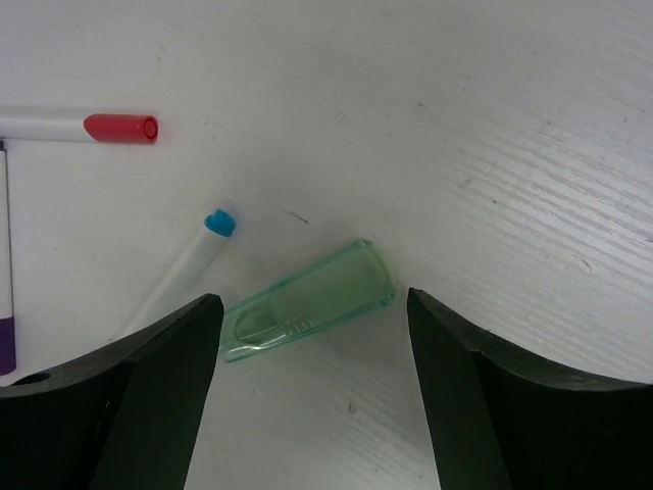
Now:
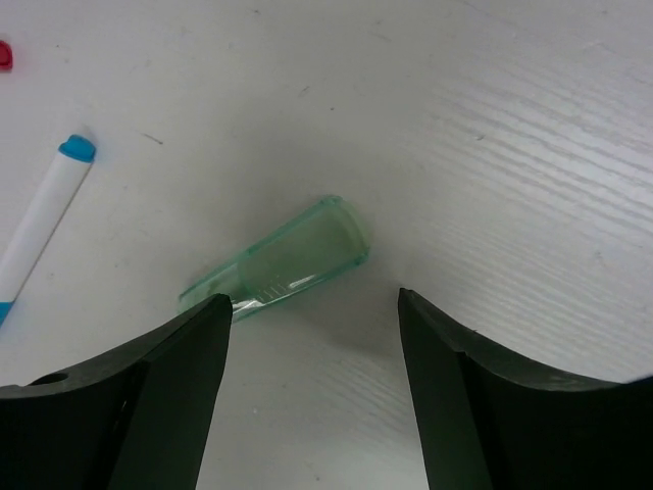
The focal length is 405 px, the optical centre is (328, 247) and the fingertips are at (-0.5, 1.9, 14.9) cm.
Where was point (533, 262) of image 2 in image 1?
out of view
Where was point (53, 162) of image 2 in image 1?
[194, 235]
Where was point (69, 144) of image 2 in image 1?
[214, 218]
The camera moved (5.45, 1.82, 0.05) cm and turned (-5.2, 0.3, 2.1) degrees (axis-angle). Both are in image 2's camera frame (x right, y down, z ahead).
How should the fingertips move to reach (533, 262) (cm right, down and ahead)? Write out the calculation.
In image 1: out of view, so can't triangulate
Estimated depth ≈ 14.0 cm
Right of the camera = (x − centre x) × depth ÷ focal length = (533 − 328) × 14.0 ÷ 405 = 7.1 cm
Down from the camera = (y − centre y) × depth ÷ focal length = (262 − 247) × 14.0 ÷ 405 = 0.5 cm
Offset = (right, down, depth) − fingertips = (7.1, 0.5, 14.0) − (-0.5, 1.9, 14.9) = (7.6, -1.4, -0.9) cm
Between the fingers? no
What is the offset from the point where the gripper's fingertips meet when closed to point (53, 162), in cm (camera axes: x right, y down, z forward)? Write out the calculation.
In image 1: (194, 235)
Lens distortion: small
Corrected for the turn = (194, 235) rotated by (5.2, -0.3, -2.1) degrees = (190, 203)
Parallax in x = 190 − 53 = 137 px
Pixels from centre = 190 − 328 = -138 px
Depth = (focal length × move right − pixels from centre × move ahead) ÷ parallax = (405 × 5.45 − (-138) × 0.05) ÷ 137 = (2207.25 − (-6.9)) ÷ 137 = 2214.15 ÷ 137 = 16.2 cm
Right of the camera ≈ -11.2 cm
Down from the camera ≈ -3.5 cm
Offset = (right, down, depth) − fingertips = (-11.2, -3.5, 16.2) − (-0.5, 1.9, 14.9) = (-10.7, -5.4, 1.3) cm
Between the fingers? no
